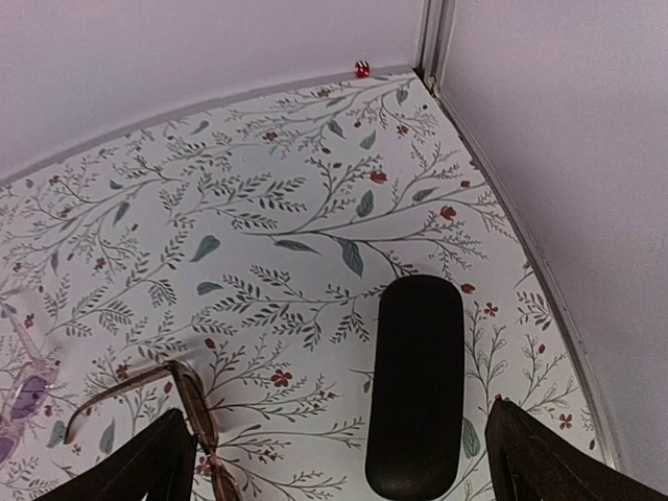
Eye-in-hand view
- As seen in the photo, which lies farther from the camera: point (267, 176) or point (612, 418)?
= point (267, 176)
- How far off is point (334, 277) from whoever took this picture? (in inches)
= 11.3
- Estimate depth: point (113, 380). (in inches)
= 9.6
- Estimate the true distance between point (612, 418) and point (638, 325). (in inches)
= 3.3
